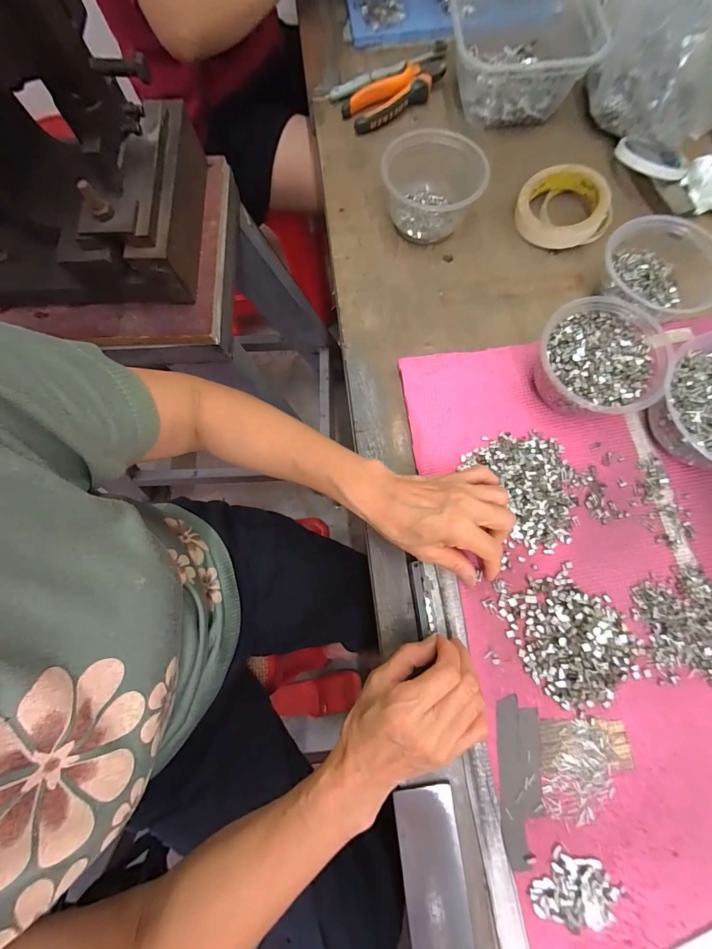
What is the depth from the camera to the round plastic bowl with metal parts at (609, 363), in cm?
36.7
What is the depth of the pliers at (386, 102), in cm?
49.7
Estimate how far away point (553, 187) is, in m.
0.422
